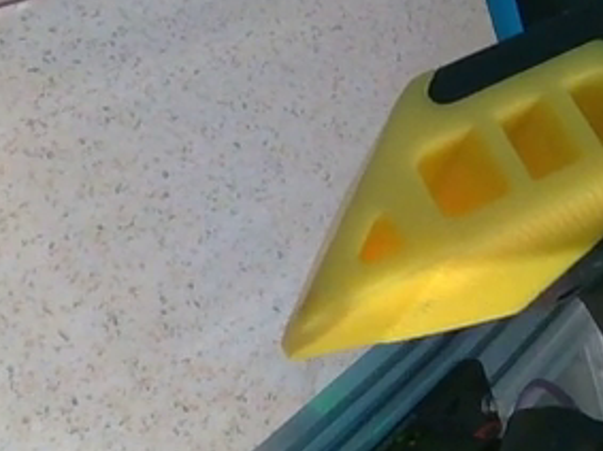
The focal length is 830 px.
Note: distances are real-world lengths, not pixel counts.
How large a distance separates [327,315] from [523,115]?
0.039 meters

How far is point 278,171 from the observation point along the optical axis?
47.3cm

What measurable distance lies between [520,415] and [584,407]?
28.7 centimetres

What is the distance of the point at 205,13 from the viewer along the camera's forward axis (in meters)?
0.444

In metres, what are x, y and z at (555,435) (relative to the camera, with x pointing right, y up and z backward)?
(0.135, -0.112, -0.433)

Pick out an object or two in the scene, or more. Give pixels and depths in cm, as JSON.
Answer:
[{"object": "speckled table", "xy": [88, 330], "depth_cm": 38.2}]

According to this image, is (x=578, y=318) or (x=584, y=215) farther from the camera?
(x=578, y=318)

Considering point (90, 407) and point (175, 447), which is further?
point (175, 447)

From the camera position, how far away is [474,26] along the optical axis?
62.8 centimetres

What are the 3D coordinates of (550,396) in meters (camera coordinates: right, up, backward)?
(0.204, -0.140, -0.666)

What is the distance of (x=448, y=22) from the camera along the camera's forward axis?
60.3 centimetres

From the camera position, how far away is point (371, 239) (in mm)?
107

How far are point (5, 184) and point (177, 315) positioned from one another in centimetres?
10.6

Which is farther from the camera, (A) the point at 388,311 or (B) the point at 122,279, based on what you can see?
(B) the point at 122,279

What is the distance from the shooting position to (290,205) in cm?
47.7

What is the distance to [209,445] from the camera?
0.424 meters

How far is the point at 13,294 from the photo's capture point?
14.13 inches

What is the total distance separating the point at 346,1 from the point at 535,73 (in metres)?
0.429
